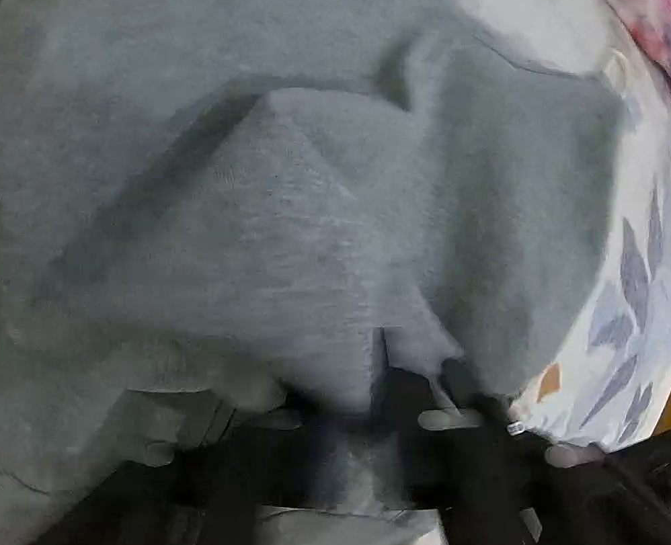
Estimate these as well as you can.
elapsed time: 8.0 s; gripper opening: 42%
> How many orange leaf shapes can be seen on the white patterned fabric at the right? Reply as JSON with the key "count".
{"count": 1}
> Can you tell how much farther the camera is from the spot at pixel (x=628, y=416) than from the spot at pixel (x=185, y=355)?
424 millimeters
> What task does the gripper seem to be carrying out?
It seems to be handling a piece of grey cloth, perhaps to fold or move it.
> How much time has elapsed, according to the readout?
The elapsed time is 8.0 s.
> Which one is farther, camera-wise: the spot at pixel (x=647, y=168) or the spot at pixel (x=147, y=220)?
the spot at pixel (x=647, y=168)
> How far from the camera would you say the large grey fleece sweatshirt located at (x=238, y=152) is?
134 millimeters
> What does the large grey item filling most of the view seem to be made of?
It seems to be made of soft woven or knitted fabric.
